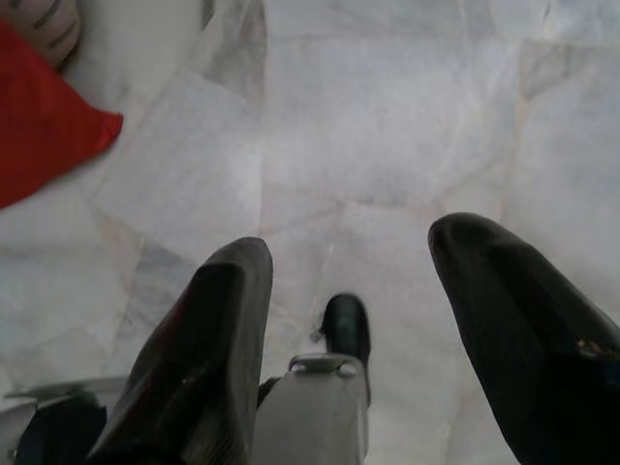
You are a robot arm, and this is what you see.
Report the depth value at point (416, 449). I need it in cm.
It's roughly 62.6 cm from the lens.
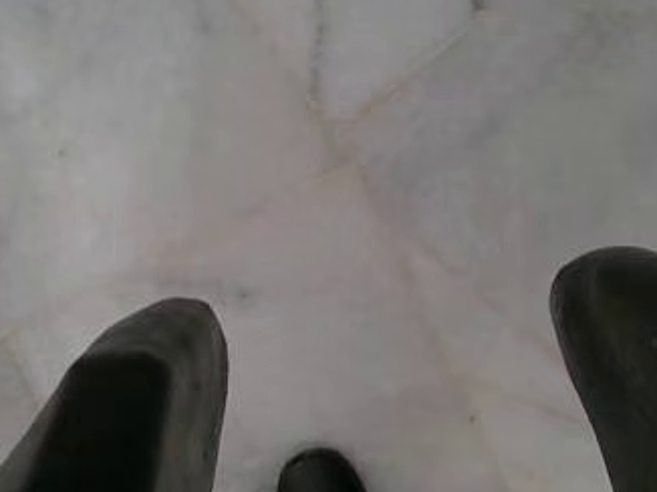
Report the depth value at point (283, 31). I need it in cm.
It's roughly 66.6 cm from the lens.
